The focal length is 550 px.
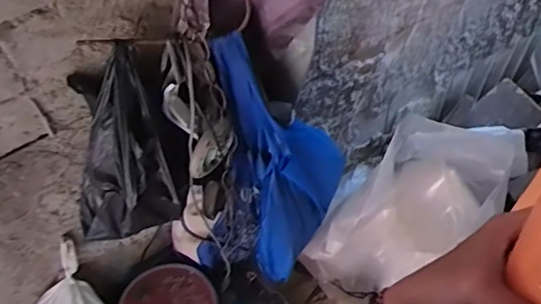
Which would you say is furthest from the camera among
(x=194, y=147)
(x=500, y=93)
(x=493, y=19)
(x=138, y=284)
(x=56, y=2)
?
(x=500, y=93)

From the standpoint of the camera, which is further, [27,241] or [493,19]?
[493,19]

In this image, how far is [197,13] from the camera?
711 mm

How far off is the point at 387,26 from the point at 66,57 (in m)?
0.666

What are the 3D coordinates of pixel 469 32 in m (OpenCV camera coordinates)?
(0.497, -0.300, 1.369)

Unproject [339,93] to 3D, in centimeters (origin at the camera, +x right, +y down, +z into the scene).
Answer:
(15.2, -12.9, 119.9)

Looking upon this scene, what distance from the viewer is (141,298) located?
102.5 centimetres

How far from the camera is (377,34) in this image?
1137 millimetres

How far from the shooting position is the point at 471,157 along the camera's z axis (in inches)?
40.64

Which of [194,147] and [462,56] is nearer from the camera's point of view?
[194,147]

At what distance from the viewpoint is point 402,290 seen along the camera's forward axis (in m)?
0.387

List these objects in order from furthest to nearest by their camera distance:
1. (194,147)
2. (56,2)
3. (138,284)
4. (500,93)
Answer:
(500,93)
(138,284)
(194,147)
(56,2)

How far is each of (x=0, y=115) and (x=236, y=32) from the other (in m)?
0.340

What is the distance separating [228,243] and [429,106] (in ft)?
2.605

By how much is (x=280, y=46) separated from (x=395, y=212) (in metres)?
0.456

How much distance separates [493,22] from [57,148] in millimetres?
1117

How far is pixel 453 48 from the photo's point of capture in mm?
1382

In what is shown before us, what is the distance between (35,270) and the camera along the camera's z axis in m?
0.997

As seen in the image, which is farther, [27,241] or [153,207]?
[27,241]

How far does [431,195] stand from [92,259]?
0.680 metres

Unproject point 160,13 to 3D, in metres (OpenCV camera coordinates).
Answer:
(-0.159, -0.200, 0.795)

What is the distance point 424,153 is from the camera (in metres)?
1.042

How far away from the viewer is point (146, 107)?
2.518ft
